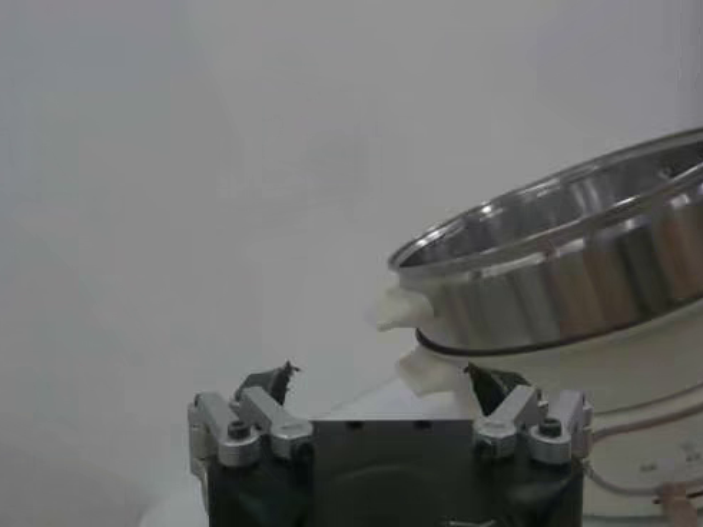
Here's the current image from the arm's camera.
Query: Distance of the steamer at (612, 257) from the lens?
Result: 0.280 metres
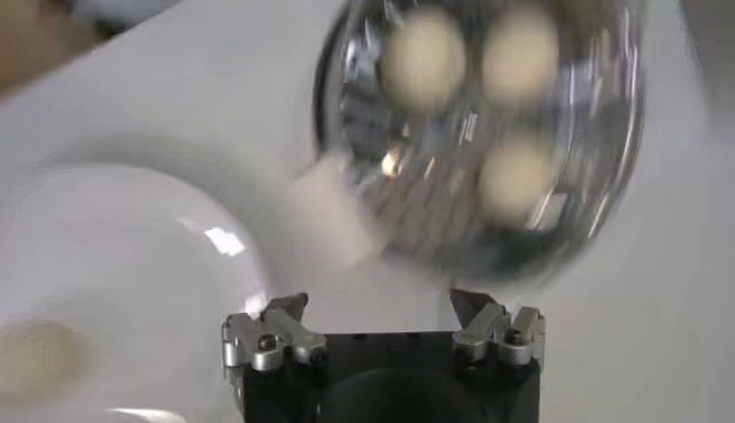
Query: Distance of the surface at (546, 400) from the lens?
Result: 0.465 metres
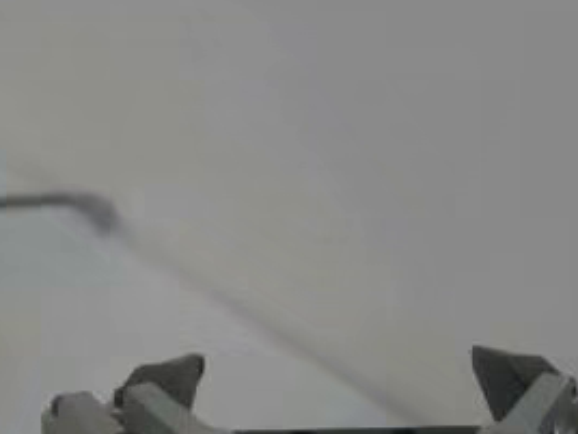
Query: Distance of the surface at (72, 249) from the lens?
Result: 0.542 metres
